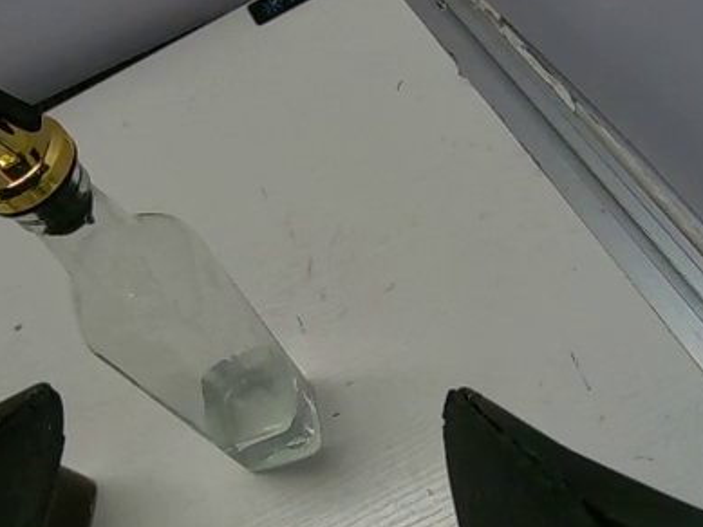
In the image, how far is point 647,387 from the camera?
396 millimetres

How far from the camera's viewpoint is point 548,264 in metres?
0.448

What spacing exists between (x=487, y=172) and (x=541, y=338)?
0.127 meters

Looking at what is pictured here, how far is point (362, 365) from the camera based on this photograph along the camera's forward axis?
439 mm

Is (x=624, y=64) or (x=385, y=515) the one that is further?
(x=624, y=64)

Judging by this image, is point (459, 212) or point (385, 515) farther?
point (459, 212)

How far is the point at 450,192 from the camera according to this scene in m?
0.491

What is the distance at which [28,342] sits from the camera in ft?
1.672

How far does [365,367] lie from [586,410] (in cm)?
12.8

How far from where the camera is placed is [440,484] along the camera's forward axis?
0.392 metres

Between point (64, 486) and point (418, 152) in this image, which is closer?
point (64, 486)

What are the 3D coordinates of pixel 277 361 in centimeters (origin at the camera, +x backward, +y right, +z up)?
(-35.7, -3.8, -5.0)

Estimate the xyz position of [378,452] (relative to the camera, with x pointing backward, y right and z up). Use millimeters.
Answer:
(-409, 16, -110)

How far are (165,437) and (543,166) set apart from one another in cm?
30.9

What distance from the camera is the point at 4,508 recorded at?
0.362 feet

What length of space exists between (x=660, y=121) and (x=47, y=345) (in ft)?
1.459

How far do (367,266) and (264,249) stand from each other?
0.254 feet

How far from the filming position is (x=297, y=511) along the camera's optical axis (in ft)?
1.314

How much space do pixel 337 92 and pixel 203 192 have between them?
5.10 inches

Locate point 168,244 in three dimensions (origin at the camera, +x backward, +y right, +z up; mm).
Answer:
(-273, -71, 7)

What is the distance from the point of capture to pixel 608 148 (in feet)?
1.681

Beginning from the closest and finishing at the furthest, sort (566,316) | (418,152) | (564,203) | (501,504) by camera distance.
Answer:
(501,504), (566,316), (564,203), (418,152)

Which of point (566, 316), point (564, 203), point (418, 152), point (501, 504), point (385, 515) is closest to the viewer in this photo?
point (501, 504)
